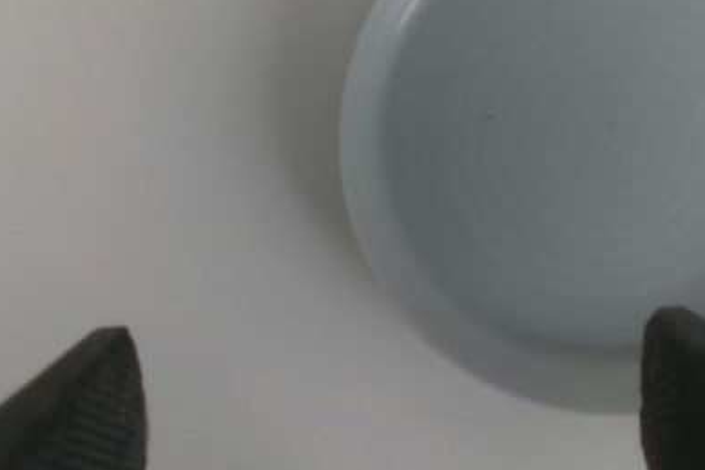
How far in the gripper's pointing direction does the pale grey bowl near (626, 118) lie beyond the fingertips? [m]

0.158

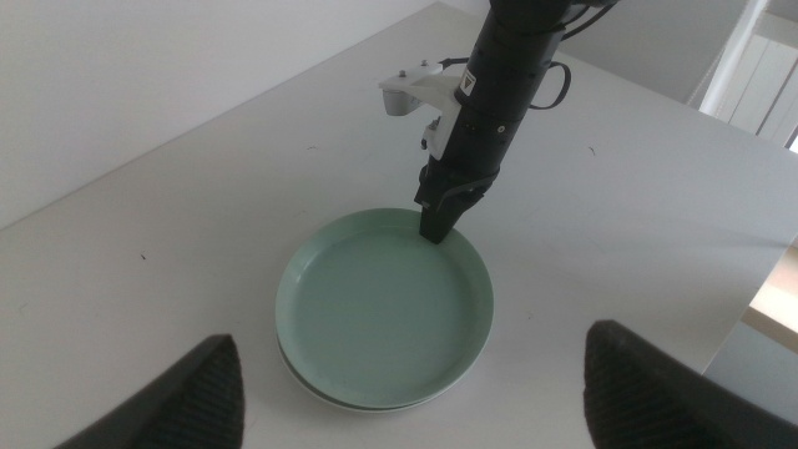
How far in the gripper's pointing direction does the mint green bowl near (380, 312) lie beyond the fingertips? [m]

0.355

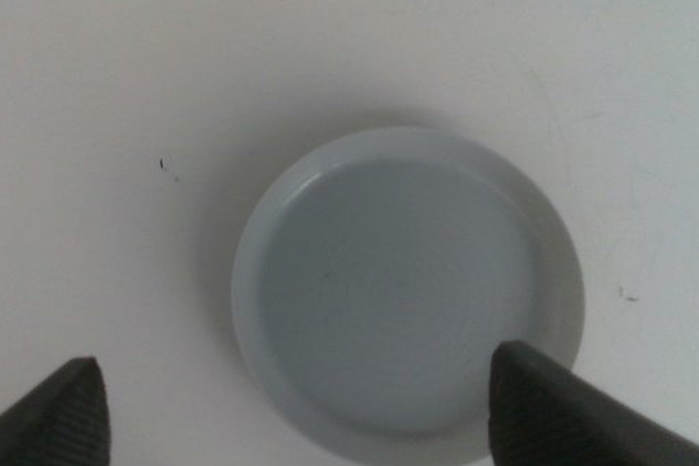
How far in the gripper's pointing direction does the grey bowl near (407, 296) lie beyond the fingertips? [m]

0.200

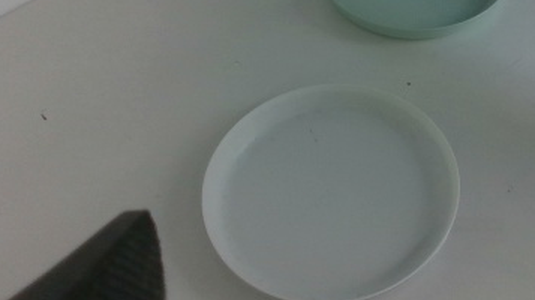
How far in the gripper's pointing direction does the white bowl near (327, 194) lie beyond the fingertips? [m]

0.347

